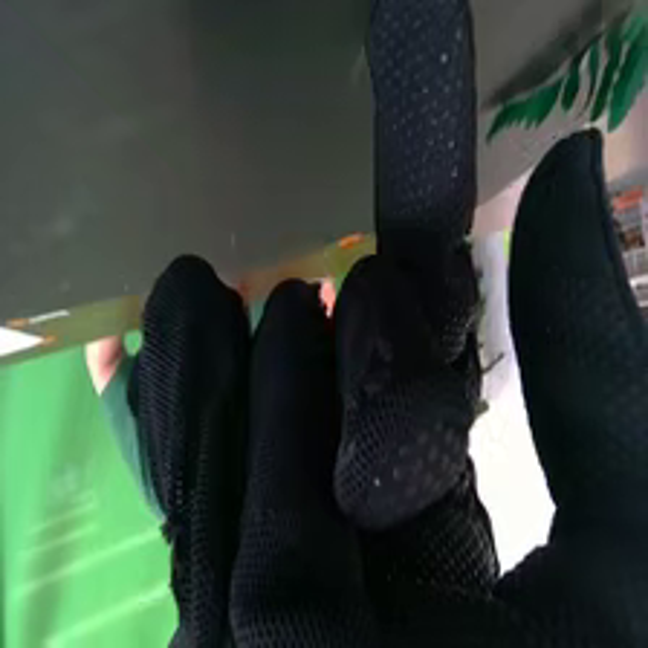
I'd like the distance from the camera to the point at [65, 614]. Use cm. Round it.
105 cm
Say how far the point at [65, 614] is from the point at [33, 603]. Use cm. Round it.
9 cm
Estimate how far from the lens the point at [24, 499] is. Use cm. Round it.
104 cm
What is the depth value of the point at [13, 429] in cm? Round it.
105 cm
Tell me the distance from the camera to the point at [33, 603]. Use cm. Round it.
103 cm
